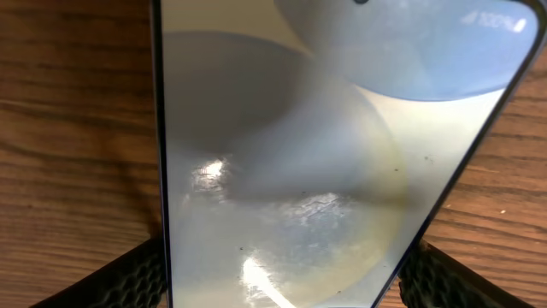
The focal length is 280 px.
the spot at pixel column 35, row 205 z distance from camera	8.6 centimetres.
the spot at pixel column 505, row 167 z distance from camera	8.0 centimetres.
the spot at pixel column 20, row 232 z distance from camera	9.2 centimetres.
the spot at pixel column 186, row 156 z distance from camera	7.0 centimetres.
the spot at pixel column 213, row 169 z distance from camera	7.2 centimetres.
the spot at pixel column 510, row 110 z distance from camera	7.1 centimetres.
